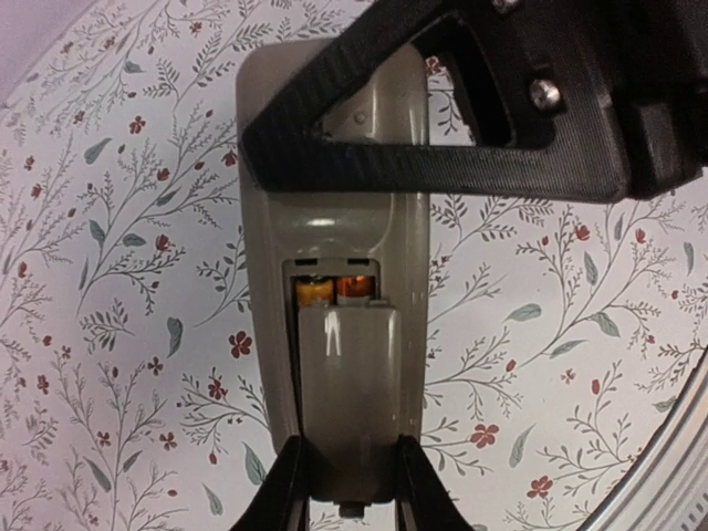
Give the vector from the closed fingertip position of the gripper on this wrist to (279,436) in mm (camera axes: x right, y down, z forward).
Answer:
(-21, -3, 5)

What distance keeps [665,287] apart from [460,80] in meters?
0.255

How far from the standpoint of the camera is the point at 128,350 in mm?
237

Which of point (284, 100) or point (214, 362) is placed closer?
point (284, 100)

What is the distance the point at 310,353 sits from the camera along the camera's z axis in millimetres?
84

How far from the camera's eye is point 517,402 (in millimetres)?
217

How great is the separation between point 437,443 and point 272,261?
7.30 inches

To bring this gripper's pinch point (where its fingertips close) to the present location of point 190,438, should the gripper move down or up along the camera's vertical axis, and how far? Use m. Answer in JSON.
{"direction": "down", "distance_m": 0.070}

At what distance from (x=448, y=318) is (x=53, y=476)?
1.173 feet

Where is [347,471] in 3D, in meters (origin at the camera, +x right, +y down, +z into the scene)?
(-0.001, 0.054, 0.085)

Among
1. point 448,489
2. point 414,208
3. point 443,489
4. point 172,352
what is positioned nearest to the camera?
point 443,489

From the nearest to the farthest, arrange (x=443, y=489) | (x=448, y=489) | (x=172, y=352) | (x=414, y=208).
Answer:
(x=443, y=489) < (x=414, y=208) < (x=448, y=489) < (x=172, y=352)

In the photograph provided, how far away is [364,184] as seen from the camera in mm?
77

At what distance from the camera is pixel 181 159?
0.257m

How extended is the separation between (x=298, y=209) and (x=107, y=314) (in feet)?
0.773

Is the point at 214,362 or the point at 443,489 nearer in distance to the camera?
the point at 443,489

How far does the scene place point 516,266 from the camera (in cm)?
23.1

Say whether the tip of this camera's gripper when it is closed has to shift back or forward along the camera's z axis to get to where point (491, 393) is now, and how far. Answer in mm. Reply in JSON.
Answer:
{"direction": "forward", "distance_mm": 126}

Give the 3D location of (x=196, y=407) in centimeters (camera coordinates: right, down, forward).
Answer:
(-10.5, 10.0, 22.8)

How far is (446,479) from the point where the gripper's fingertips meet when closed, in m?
0.160

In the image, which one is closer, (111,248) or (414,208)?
(414,208)

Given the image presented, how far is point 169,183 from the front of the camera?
0.255 m

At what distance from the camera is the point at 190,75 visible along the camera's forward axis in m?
0.271

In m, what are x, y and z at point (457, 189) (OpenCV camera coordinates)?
(0.021, -0.014, 0.073)

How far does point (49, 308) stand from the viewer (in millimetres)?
246

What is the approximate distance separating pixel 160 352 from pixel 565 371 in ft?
0.907

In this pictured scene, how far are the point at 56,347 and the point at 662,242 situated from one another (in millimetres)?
493
